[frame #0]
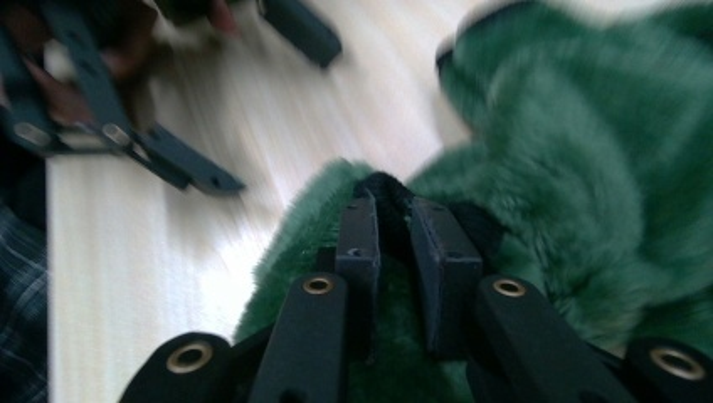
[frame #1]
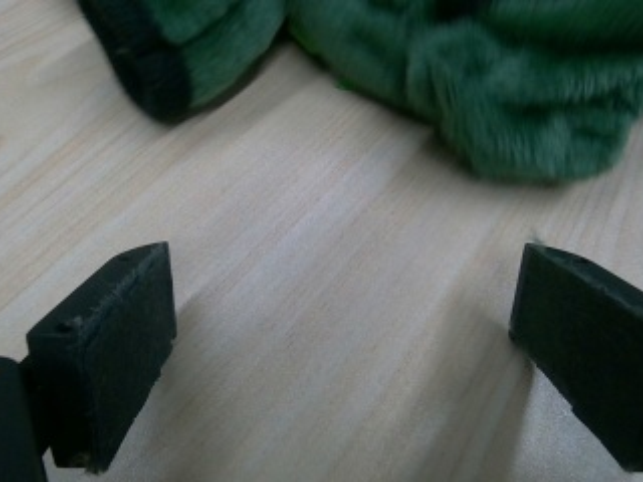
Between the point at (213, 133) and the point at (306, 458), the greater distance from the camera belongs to the point at (213, 133).
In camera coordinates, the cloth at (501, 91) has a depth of 0.105 meters.
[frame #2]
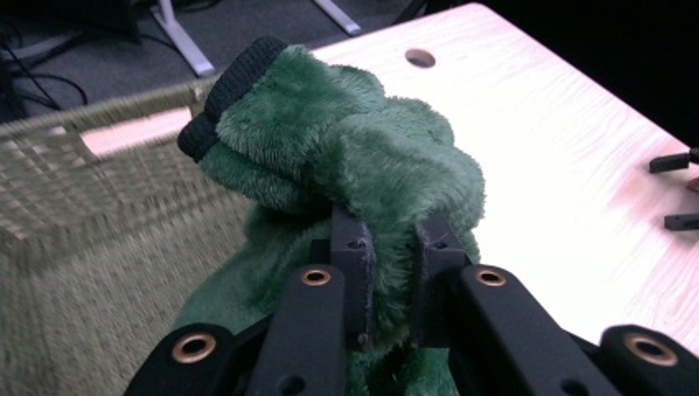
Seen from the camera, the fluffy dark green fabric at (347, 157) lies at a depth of 0.096 meters.
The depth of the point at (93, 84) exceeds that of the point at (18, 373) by 1.048 meters.
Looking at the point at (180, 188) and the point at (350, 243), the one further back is the point at (180, 188).
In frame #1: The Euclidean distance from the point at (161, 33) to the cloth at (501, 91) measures 0.084 meters.
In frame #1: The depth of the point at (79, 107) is 0.134 meters.
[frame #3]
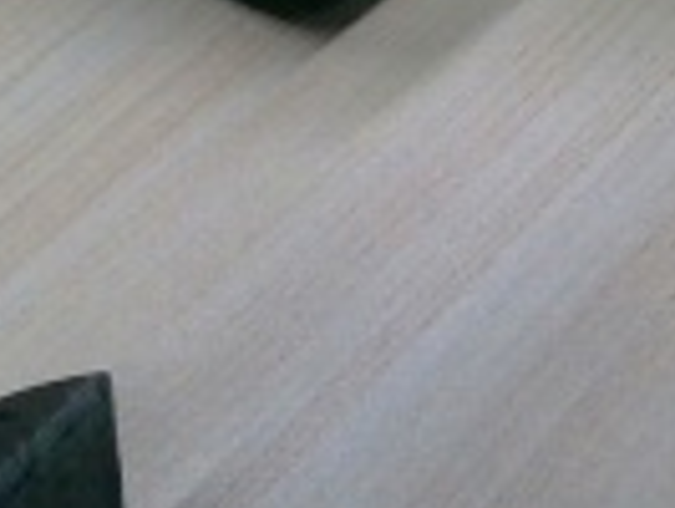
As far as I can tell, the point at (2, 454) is 0.074 meters from the camera.
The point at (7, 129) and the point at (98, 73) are 0.013 meters apart.
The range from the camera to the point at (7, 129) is 0.137 meters.
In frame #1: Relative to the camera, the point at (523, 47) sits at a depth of 0.102 meters.
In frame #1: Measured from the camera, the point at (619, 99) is 0.102 meters away.
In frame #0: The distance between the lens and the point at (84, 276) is 0.158 meters.
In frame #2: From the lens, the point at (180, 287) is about 0.305 meters away.
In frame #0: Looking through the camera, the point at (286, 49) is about 0.205 meters away.
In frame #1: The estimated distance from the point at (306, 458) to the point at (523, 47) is 0.104 meters.
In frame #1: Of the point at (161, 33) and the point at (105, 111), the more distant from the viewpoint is the point at (105, 111).
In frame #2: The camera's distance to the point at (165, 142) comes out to 0.313 meters.
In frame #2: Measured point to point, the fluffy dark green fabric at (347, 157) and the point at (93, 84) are 1.582 meters apart.
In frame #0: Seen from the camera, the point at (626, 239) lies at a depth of 0.091 meters.
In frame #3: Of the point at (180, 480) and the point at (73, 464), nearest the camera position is the point at (73, 464).
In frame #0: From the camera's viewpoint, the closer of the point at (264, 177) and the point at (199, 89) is the point at (264, 177).
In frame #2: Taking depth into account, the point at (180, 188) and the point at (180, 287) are 0.103 meters apart.
